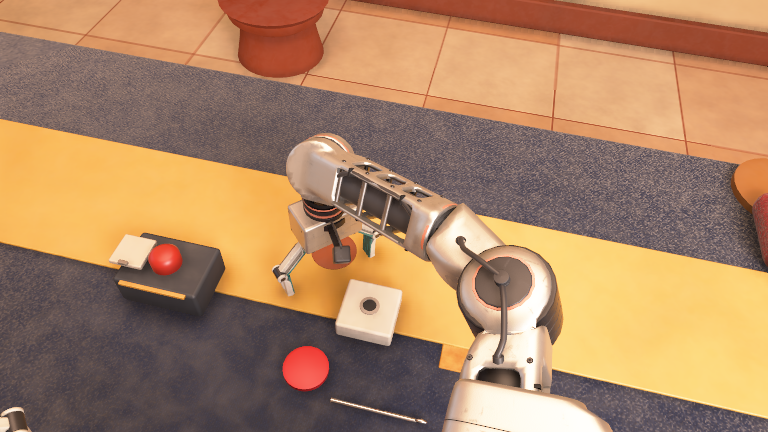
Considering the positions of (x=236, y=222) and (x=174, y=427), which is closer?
(x=174, y=427)

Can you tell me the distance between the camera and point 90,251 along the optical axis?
1.004 m

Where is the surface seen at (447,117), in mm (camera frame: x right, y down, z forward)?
(139, -216, 1271)

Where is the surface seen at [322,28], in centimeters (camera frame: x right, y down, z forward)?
(-30.3, -92.2, 285.1)

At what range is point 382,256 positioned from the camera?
1018 millimetres

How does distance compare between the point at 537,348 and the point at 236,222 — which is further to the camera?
the point at 236,222

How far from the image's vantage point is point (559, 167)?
46.61 inches

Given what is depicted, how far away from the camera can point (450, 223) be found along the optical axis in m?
0.630

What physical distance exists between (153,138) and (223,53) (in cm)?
163.1

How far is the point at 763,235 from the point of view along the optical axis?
3.424ft

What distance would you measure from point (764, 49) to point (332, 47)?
202.1 centimetres

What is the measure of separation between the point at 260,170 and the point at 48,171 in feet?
1.327

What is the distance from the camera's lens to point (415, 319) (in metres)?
0.940

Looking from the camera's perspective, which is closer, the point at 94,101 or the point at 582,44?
the point at 94,101

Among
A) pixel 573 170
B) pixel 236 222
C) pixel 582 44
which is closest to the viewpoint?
pixel 236 222

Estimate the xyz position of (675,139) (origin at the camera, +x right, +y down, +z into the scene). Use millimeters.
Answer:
(1215, -319, 2417)

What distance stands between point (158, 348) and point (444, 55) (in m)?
2.174

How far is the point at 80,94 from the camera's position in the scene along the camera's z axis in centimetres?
128.0

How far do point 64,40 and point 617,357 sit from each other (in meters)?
2.799

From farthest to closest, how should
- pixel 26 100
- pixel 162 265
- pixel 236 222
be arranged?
pixel 26 100
pixel 236 222
pixel 162 265

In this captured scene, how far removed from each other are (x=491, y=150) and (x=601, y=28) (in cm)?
196.6

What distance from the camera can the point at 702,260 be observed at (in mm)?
1036

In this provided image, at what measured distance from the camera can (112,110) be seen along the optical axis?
1250mm
